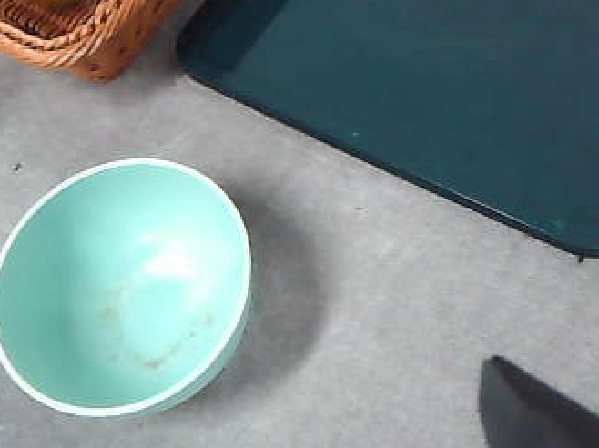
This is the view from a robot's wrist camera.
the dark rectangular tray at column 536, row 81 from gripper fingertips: 0.339 m
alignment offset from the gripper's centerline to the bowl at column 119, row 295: left by 0.059 m, down by 0.126 m
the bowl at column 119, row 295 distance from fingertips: 0.293 m
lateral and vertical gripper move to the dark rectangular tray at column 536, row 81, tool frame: right by 0.151 m, down by 0.027 m
